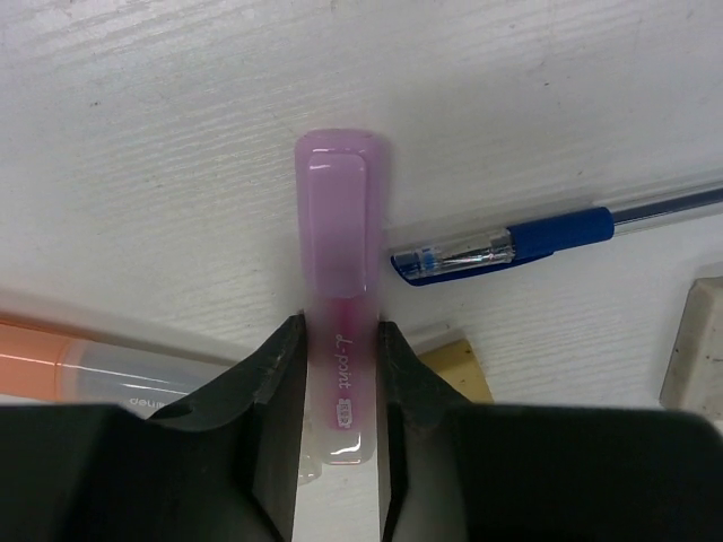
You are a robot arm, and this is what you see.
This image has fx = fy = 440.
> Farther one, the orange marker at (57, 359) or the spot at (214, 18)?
The orange marker at (57, 359)
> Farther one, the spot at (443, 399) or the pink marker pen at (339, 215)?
The pink marker pen at (339, 215)
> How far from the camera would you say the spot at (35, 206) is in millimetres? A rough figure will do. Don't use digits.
One hundred twenty-eight millimetres
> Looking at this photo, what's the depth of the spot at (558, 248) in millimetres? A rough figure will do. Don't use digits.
One hundred thirty-one millimetres
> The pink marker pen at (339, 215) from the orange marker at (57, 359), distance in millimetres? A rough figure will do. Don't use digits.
Ninety-eight millimetres
